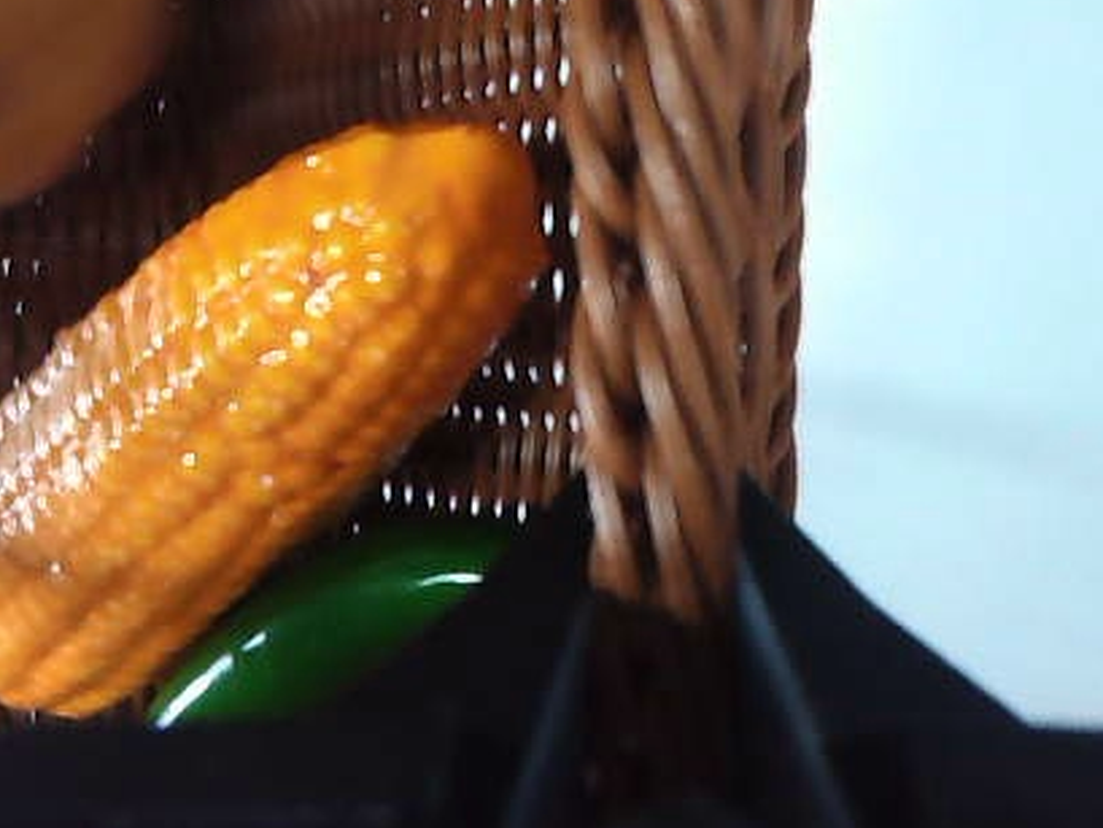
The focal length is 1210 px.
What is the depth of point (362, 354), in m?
0.14
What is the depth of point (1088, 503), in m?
0.29
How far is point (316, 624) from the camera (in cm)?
15.9
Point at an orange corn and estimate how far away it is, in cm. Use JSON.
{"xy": [235, 392], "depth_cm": 14.7}
